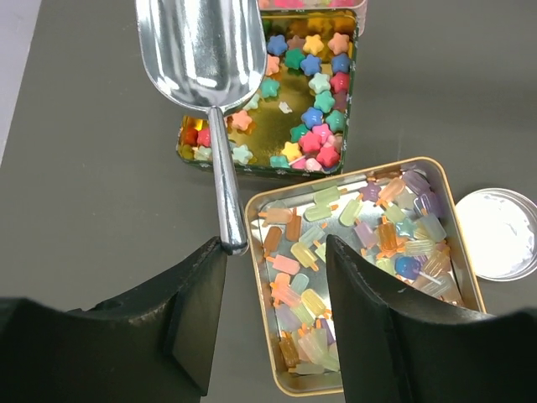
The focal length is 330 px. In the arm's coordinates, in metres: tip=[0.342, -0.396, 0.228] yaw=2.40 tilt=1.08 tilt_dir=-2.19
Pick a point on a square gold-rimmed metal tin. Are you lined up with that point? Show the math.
Square gold-rimmed metal tin: pixel (299, 195)
Going straight down, the gripper lands at: (321, 256)
Offset right in the picture ≈ -0.020 m
Offset up in the picture ≈ 0.065 m
Picture right, in the arm's axes = (cos(yaw), sin(yaw)) = (cos(2.40), sin(2.40)) = (-0.737, 0.675)
Picture up, in the arm's axes = (-sin(yaw), cos(yaw)) = (-0.675, -0.737)
Move = offset right × picture right + offset up × picture up = -0.020 × (-0.737, 0.675) + 0.065 × (-0.675, -0.737) = (-0.029, -0.061) m
Target = tip + move = (0.342, -0.396) + (-0.029, -0.061) = (0.313, -0.457) m
Distance to move = √((-0.029)² + (-0.061)²) = 0.068 m
Lined up (within 0.02 m)? 0.068 ≥ 0.02, so no
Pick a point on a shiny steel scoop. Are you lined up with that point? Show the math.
Shiny steel scoop: pixel (204, 52)
Going straight down, the gripper lands at: (321, 256)
Offset right in the picture ≈ -0.033 m
Offset up in the picture ≈ 0.095 m
Picture right, in the arm's axes = (cos(yaw), sin(yaw)) = (cos(2.40), sin(2.40)) = (-0.737, 0.675)
Picture up, in the arm's axes = (-sin(yaw), cos(yaw)) = (-0.675, -0.737)
Move = offset right × picture right + offset up × picture up = -0.033 × (-0.737, 0.675) + 0.095 × (-0.675, -0.737) = (-0.040, -0.092) m
Target = tip + move = (0.342, -0.396) + (-0.040, -0.092) = (0.302, -0.488) m
Distance to move = √((-0.040)² + (-0.092)²) = 0.100 m
Lined up (within 0.02 m)? 0.100 ≥ 0.02, so no
